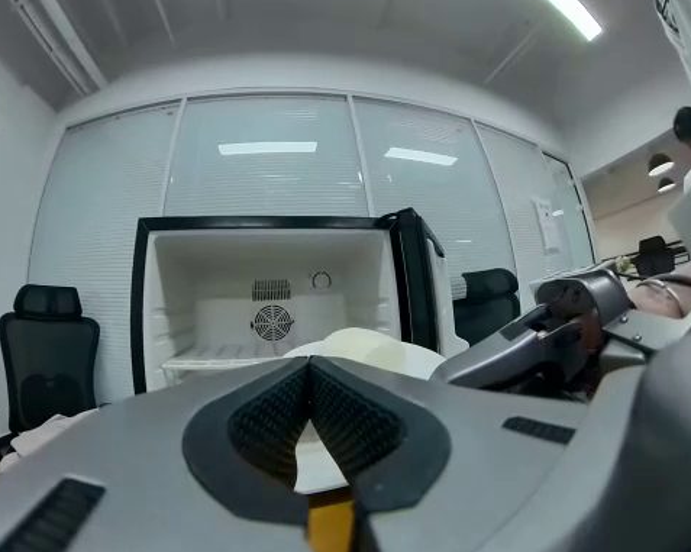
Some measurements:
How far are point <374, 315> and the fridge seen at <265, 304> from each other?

23.4 cm.

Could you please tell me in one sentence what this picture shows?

A grey robotic gripper with dark textured fingers is in front of an open small fridge in an office-like room.

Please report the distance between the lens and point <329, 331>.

50.3 cm.

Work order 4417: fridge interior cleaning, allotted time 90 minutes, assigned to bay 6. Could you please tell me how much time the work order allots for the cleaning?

The work order allots 90 minutes.

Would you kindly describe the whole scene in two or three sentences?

The view looks past a grey gripper with black ridged fingertips towards a small fridge with a white interior and its door open. Pale rounded objects sit in front of the fridge, and other grey robotic equipment is on the right. Behind are black office chairs and glass partitions with blinds, under bright ceiling lights.

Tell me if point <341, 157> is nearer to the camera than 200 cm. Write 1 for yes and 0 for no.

1

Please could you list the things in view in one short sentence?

I can see a gripper, an open fridge, pale rounded objects, black office chairs, glass partitions with blinds, ceiling lights and other robotic equipment.

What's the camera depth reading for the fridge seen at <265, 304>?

45.7 cm.

